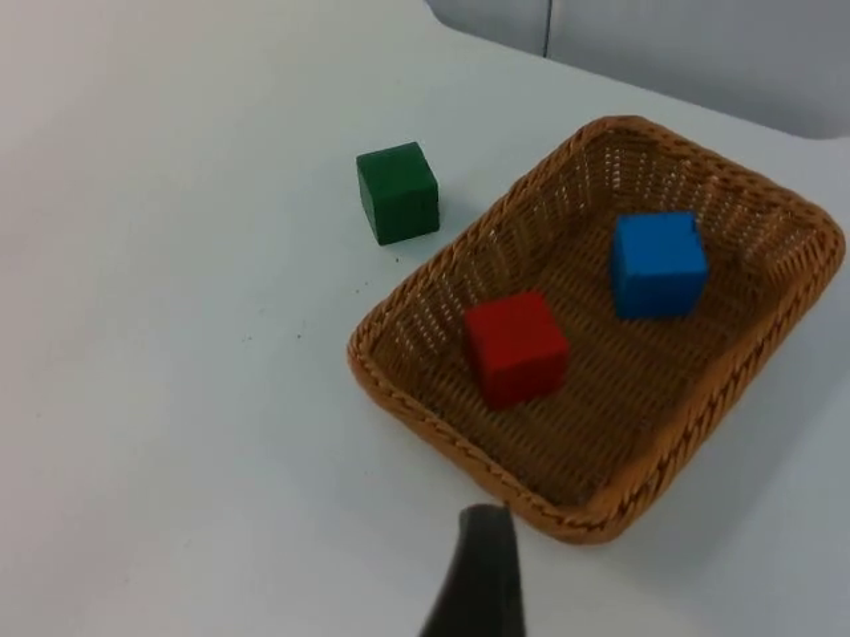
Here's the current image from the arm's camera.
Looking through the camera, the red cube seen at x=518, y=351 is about 47.6 cm away.
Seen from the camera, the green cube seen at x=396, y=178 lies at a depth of 58.0 cm.
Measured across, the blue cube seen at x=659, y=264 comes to 6.0 cm.
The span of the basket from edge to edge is 19.5 cm.
